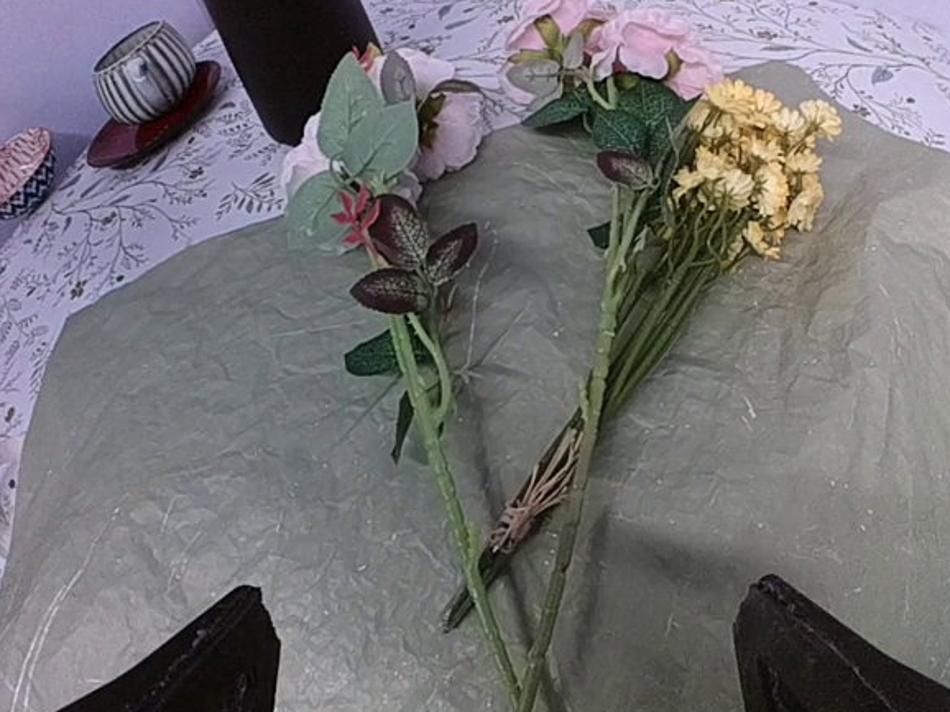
Q: Relative to the black vase, is the camera's pointing error a rightward one?
A: yes
Q: If the gripper is at the image centre, which way, right or left, must it move in the image to reach the black vase?
A: left
